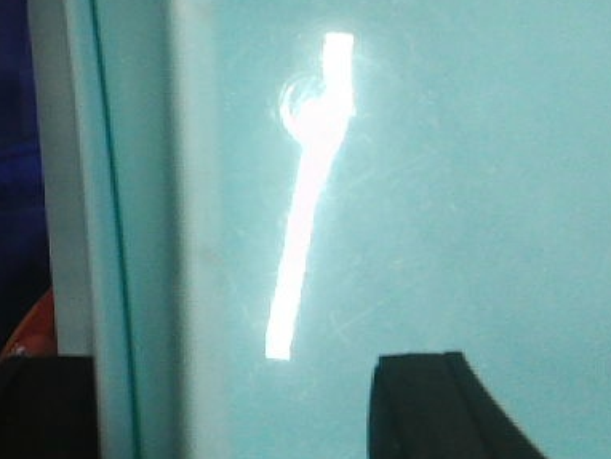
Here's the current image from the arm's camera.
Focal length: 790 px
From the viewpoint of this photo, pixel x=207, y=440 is 0.080 m away.
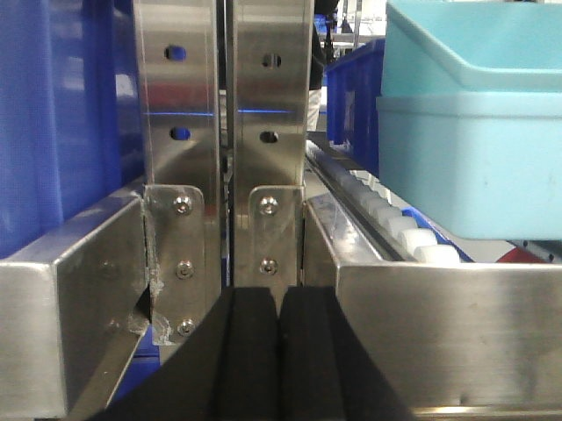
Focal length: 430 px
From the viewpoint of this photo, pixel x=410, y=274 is 0.187 m away.
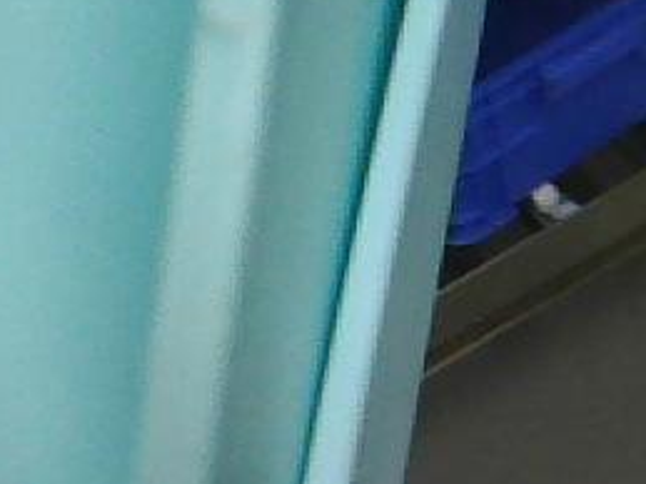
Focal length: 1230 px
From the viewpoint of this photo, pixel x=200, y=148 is 0.089 m away.
